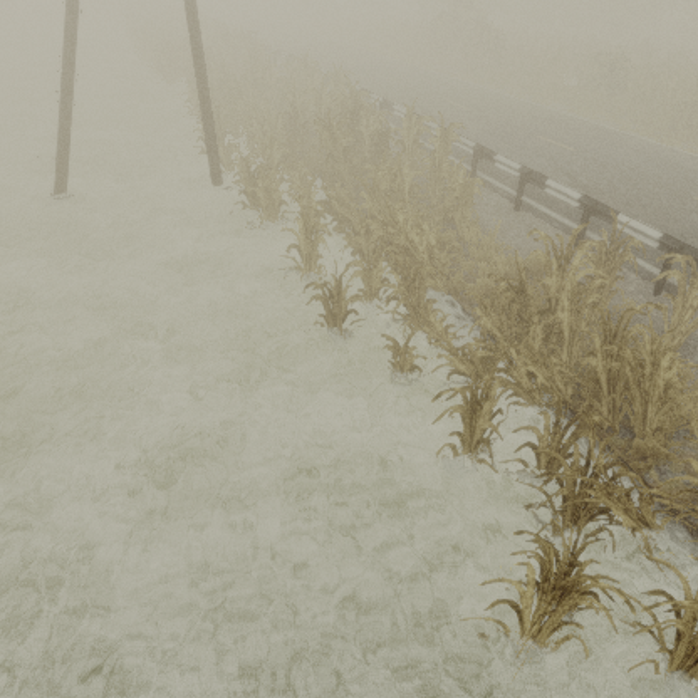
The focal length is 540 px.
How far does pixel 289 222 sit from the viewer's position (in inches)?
518

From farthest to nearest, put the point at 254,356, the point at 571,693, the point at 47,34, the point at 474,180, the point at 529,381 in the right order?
the point at 47,34
the point at 474,180
the point at 254,356
the point at 529,381
the point at 571,693

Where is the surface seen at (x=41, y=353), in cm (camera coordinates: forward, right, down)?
(888, -503, 5)

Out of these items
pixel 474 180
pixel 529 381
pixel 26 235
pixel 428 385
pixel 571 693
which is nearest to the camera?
pixel 571 693

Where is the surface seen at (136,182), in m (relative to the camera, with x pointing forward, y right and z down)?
(15.26, -6.07, -4.81)

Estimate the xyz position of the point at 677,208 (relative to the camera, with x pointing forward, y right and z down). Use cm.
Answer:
(1167, 728, -313)

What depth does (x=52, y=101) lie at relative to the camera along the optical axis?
2392 centimetres

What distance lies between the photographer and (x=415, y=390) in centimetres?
823

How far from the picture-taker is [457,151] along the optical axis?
15.4 meters

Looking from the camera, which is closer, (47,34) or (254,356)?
(254,356)

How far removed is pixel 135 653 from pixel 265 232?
8933 mm

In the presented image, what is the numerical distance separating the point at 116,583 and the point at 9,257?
868 centimetres

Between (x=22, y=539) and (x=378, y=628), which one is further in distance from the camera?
(x=22, y=539)

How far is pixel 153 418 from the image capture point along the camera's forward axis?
7672 mm

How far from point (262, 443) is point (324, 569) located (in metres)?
2.03

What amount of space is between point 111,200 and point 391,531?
39.4 feet

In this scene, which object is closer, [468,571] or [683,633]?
[683,633]

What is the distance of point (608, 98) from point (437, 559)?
2334 centimetres

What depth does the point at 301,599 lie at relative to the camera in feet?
18.3

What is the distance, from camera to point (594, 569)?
5833 mm

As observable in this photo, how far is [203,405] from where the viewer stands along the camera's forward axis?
791 centimetres

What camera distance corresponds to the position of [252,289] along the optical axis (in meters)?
10.7
